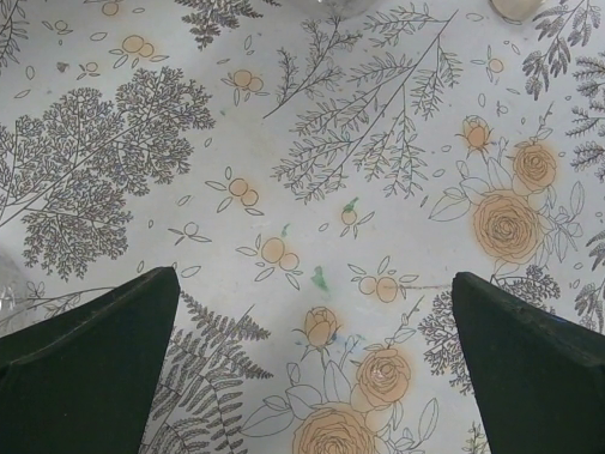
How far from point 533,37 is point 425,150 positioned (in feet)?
0.355

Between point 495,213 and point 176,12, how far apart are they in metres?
0.206

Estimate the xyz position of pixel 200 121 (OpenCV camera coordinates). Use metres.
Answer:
(-0.053, -0.055, 0.245)

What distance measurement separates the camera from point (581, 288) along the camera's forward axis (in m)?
0.252

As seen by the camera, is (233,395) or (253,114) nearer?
(233,395)

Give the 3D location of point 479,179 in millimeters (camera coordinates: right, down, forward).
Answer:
(99, -27, 258)

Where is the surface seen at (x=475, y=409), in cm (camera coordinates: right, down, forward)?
(8.6, 9.1, 23.1)

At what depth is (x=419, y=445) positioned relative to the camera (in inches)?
8.84

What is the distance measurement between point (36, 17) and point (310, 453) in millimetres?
259

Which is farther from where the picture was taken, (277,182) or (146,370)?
(277,182)

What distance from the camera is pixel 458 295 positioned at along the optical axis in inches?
5.61

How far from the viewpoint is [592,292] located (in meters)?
0.252

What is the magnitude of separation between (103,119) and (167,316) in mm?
143

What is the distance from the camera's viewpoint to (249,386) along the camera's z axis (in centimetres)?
22.1

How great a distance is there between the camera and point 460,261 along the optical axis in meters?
0.247

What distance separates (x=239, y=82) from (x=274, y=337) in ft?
0.442

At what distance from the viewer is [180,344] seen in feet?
0.726

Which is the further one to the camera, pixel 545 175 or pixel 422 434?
pixel 545 175

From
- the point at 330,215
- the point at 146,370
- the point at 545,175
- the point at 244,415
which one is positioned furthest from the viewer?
the point at 545,175

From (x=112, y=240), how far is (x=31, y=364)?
159 millimetres

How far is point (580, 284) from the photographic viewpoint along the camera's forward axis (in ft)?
0.828

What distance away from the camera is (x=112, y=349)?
105mm

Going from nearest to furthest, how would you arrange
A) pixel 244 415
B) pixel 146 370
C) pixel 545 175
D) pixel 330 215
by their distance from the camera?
1. pixel 146 370
2. pixel 244 415
3. pixel 330 215
4. pixel 545 175
